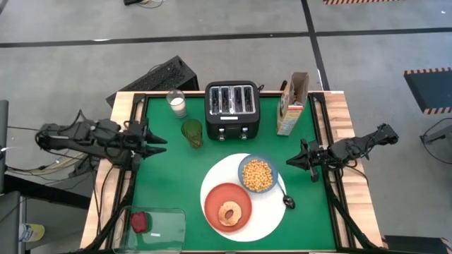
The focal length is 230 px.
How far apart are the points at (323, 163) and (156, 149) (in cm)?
61.0
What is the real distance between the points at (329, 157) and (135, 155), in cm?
68.3
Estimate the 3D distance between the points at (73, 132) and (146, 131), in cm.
22.1
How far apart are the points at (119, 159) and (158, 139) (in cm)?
24.6
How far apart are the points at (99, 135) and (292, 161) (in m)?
0.667
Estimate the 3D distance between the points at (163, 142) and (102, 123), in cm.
20.3
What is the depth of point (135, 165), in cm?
69.0
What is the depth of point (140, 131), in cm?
69.8
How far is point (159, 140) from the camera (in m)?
0.781
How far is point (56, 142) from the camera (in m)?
0.829
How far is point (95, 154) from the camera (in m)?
0.881
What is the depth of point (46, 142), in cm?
78.8
